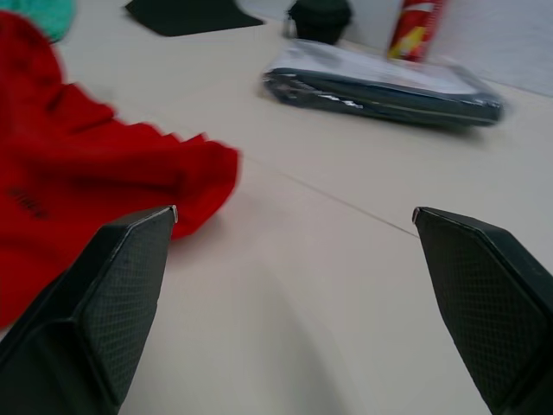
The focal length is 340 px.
Length of the straight line joining point (342, 402) and point (416, 51)?
A. 10 inches
B. 19 inches
B
Report the point-to-point distance between point (45, 159) and point (237, 305).
A. 44 inches
B. 21 inches
C. 5 inches
D. 10 inches
C
Which is nearer in depth, point (99, 114) or point (416, 51)?
A. point (99, 114)
B. point (416, 51)
A
Estimate how far from the lens point (484, 360) is.
A. 3 inches
B. 8 inches
C. 5 inches
A
I need the actual distance from point (99, 114) to point (300, 179), not the on-screen one.
A. 7 inches
B. 4 inches
A
What depth does the camera see point (300, 179) at?
A. 1 inch
B. 5 inches
C. 2 inches
D. 10 inches
D
Point (45, 159) farther than point (342, 402) by? Roughly is fine.
2 inches
